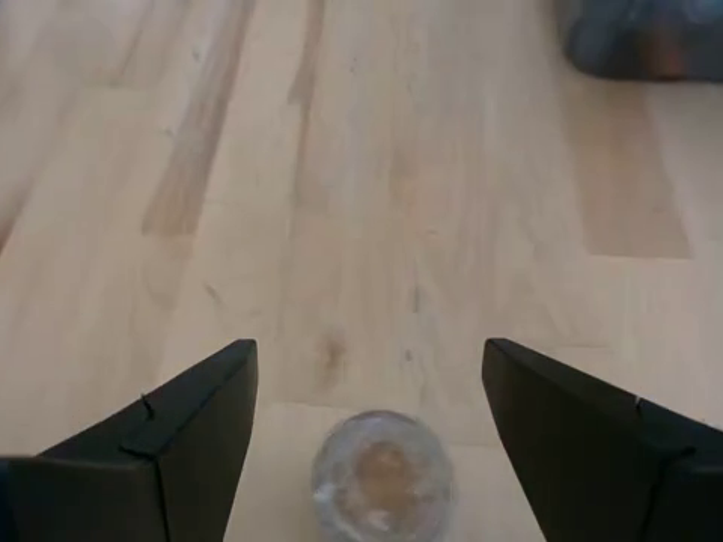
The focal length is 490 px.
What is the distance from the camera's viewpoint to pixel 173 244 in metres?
0.230

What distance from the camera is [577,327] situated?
0.217 meters

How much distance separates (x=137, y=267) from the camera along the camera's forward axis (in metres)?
0.223

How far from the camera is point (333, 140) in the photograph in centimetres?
26.5

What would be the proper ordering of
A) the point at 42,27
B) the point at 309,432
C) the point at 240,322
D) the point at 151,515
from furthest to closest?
the point at 42,27 > the point at 240,322 > the point at 309,432 > the point at 151,515

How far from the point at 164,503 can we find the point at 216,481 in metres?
0.019

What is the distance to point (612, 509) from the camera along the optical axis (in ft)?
0.226

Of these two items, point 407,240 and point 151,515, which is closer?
point 151,515

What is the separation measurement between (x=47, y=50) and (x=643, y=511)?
0.374 metres

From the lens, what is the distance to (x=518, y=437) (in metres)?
0.093

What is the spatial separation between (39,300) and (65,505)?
0.213 meters

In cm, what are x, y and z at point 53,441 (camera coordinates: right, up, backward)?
(-12.3, -6.8, -18.3)

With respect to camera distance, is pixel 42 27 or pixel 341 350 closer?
pixel 341 350

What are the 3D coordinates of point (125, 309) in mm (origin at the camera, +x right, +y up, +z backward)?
(-107, -17, -213)

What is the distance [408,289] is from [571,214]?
0.300 ft

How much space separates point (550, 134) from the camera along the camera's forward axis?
0.272 m

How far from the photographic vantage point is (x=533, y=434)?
88mm
